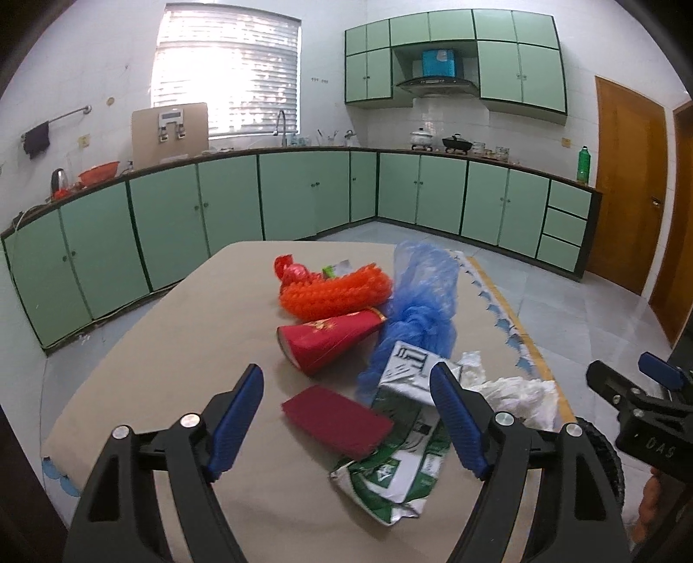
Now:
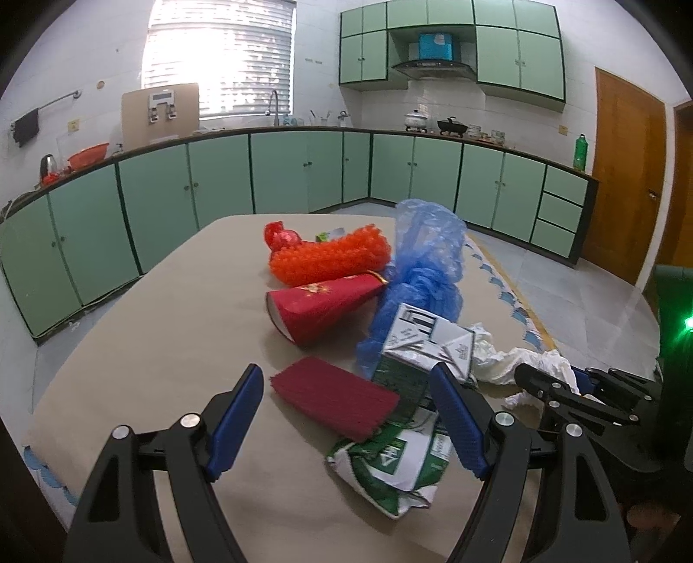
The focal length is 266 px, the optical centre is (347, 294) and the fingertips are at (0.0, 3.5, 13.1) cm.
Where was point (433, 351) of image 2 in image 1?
[423, 384]
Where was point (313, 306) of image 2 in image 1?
[319, 341]
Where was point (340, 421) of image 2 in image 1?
[341, 442]
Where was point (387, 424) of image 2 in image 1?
[383, 445]
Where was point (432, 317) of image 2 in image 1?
[424, 353]
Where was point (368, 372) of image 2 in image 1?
[368, 400]
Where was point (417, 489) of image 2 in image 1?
[408, 501]
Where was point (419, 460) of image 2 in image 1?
[410, 476]
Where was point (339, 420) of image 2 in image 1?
[340, 441]
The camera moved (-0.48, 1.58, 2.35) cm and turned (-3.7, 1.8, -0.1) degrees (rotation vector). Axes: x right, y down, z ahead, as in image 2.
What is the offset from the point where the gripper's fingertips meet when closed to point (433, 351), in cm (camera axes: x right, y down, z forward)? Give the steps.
Same point in image 1: (423, 384)
Lens distortion: small
Without the rotation = (423, 384) rotated by (3.7, -1.8, 0.1) degrees = (413, 365)
Shift in x = 413 - 433 = -20 px
Pixels from centre = 413 - 347 = 66 px
Depth = (focal length * move right - pixels from centre * move ahead) / shift = (266 * (-0.48) - 66 * 2.35) / (-20) = (-127.68 - 155.1) / (-20) = -282.78 / (-20) = 14.1 cm
Right of the camera ≈ 4.9 cm
Down from the camera ≈ 3.2 cm
Offset = (right, down, depth) - fingertips = (4.9, 3.2, 14.1) - (0.0, 3.5, 13.1) = (4.9, -0.3, 1.0) cm
Is that point where the fingertips would close? maybe
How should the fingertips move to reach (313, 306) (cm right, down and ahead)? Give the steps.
Same point in image 1: (319, 341)
Lens distortion: small
Without the rotation = (319, 341) rotated by (3.7, -1.8, 0.1) degrees = (311, 324)
Shift in y = 324 - 306 = 18 px
Pixels from centre = 324 - 294 = 30 px
Depth = (focal length * move down - pixels from centre * move ahead) / shift = (266 * 1.58 - 30 * 2.35) / 18 = (420.28 - 70.5) / 18 = 349.78 / 18 = 19.4 cm
Right of the camera = (x - centre x) * depth / focal length = (313 - 347) * 19.4 / 266 = -2.5 cm
Down from the camera = (y - centre y) * depth / focal length = (306 - 294) * 19.4 / 266 = 0.9 cm
Offset = (right, down, depth) - fingertips = (-2.5, 0.9, 19.4) - (0.0, 3.5, 13.1) = (-2.5, -2.6, 6.3) cm
Is that point where the fingertips would close? no
